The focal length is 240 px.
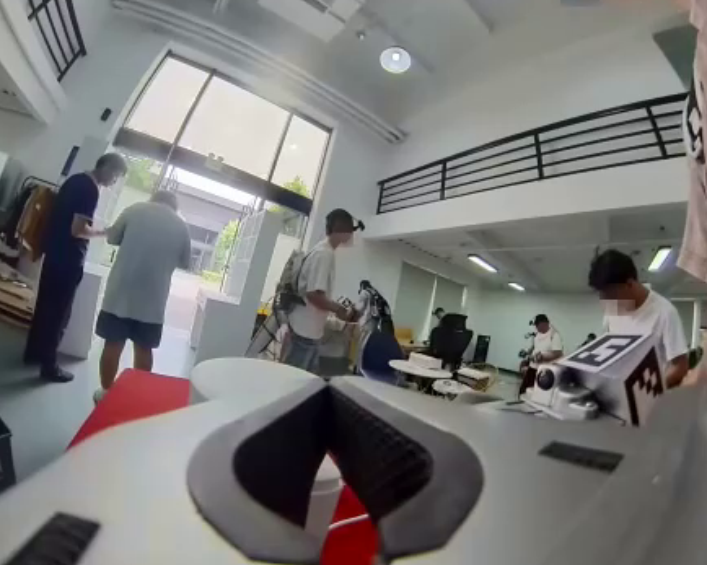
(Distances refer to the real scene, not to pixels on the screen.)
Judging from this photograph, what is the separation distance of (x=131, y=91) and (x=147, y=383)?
3812mm

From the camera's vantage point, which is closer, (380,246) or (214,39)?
(214,39)

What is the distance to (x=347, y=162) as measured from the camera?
4043mm

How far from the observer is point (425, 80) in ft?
11.883

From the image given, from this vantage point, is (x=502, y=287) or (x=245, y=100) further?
(x=502, y=287)

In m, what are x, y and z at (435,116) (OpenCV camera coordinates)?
(1.516, -2.835, 3.683)

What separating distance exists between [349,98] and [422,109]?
1.453m

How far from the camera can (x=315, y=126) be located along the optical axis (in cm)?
382.6

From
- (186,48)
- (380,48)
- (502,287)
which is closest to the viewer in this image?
(186,48)

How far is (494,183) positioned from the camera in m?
2.902

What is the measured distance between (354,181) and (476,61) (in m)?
3.007

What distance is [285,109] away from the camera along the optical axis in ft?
11.452

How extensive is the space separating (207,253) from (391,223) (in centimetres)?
293.5

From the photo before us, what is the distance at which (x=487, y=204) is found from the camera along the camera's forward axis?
278.8cm

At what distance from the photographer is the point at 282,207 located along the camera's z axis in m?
3.614

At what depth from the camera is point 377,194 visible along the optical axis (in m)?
4.492

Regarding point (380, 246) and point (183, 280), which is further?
point (380, 246)

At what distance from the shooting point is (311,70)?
3.138 metres

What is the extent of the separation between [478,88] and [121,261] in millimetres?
4920

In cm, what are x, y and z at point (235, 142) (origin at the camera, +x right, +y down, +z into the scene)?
(-175.1, -212.6, 307.8)

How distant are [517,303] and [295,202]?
572.3cm

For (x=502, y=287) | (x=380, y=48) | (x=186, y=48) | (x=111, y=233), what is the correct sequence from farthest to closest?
(x=502, y=287) > (x=380, y=48) > (x=186, y=48) > (x=111, y=233)

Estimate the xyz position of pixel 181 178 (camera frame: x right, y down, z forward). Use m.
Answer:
(-2.432, -1.476, 2.784)
